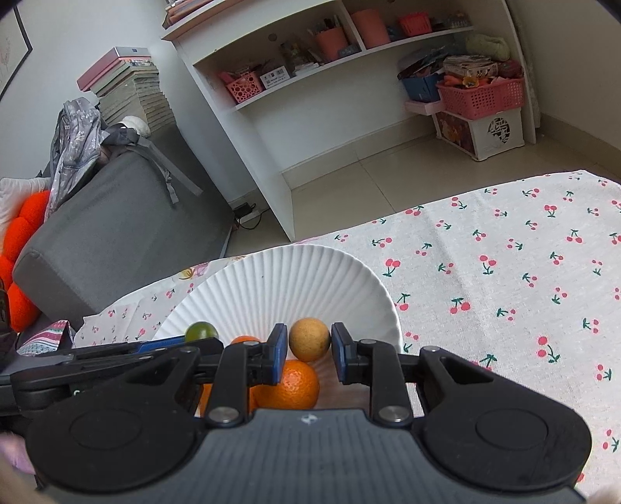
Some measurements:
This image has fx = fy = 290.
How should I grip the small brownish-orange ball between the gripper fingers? Gently, with light even pressure.
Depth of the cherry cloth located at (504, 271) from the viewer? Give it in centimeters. 16.6 cm.
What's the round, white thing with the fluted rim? It's a plate, probably a disposable paper one.
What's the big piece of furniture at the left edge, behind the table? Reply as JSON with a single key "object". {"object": "grey sofa"}
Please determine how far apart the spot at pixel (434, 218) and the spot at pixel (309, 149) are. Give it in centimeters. 102.4 cm.
